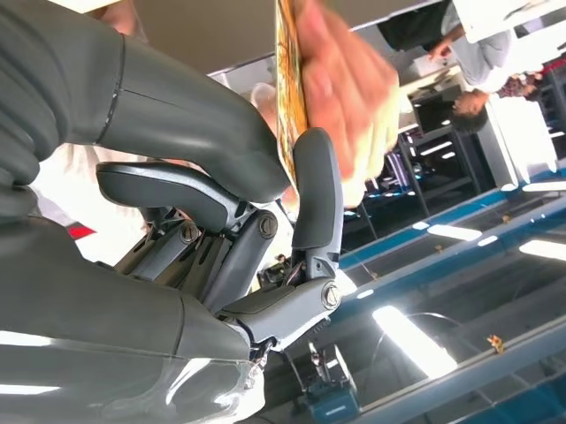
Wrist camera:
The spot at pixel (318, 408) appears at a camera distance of 2.04 meters.
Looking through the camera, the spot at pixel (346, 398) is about 2.05 meters away.
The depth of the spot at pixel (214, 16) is 0.36 meters.
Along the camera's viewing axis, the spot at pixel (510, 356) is 2.15 meters out.
